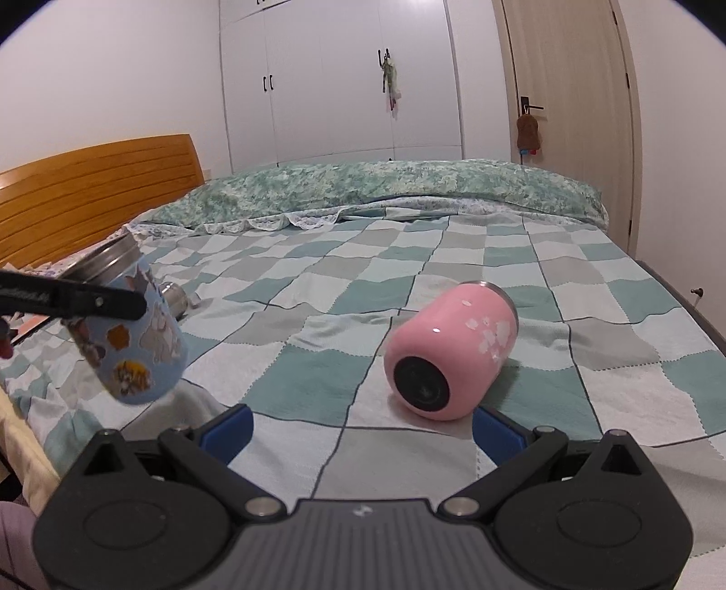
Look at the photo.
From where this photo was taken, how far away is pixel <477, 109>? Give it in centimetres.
166.1 cm.
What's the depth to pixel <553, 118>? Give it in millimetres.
1531 mm.
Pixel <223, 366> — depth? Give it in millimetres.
339 mm.
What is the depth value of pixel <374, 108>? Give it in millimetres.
1833 mm.
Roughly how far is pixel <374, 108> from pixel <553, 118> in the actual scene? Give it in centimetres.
113.9 cm.
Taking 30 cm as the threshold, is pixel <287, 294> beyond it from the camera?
Yes.
